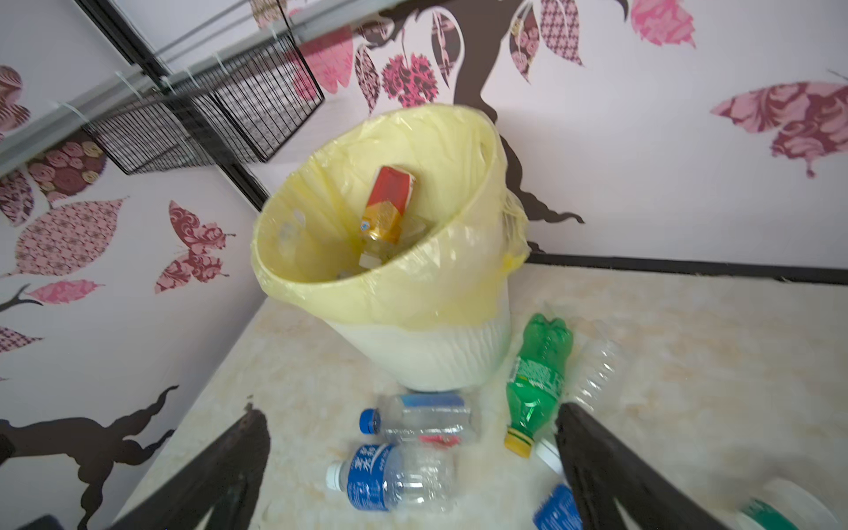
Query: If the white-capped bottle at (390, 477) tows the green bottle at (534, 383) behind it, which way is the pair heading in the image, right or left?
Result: left
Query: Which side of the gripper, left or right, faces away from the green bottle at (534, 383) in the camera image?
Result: left
